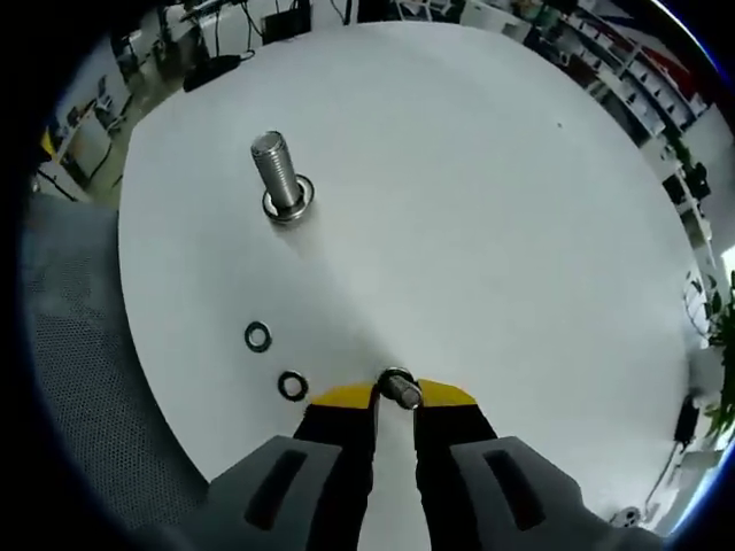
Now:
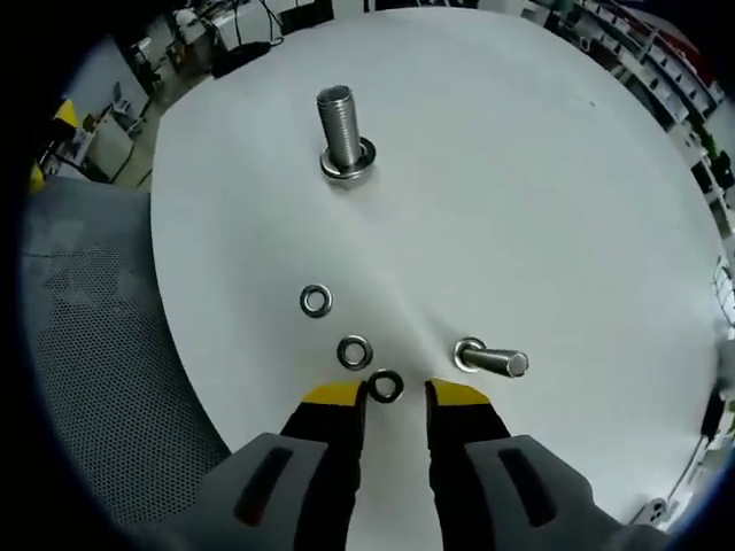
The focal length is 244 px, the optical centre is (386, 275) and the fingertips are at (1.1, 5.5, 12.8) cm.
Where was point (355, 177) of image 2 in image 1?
[295, 218]
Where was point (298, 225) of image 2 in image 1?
[243, 263]
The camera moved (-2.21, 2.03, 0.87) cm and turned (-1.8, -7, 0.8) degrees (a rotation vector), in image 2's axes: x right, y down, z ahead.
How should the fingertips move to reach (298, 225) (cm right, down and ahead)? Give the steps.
Same point in image 1: (243, 263)
Lens distortion: large, but it has little effect on this depth
Without the rotation = (243, 263) rotated by (1.8, 7, -0.8) degrees = (280, 258)
Shift in y = 258 - 225 = 33 px
Pixels from centre = 258 - 275 = -17 px
Depth = (focal length · move down - pixels from centre · move ahead) / shift = (244 · 2.03 - (-17) · 0.87) / 33 = (495.32 - (-14.79)) / 33 = 510.11 / 33 = 15.5 cm
Right of the camera ≈ -6.0 cm
Down from the camera ≈ -3.4 cm
Offset = (right, down, depth) - fingertips = (-6.0, -3.4, 15.5) - (1.1, 5.5, 12.8) = (-7.1, -8.9, 2.7) cm
Between the fingers? no
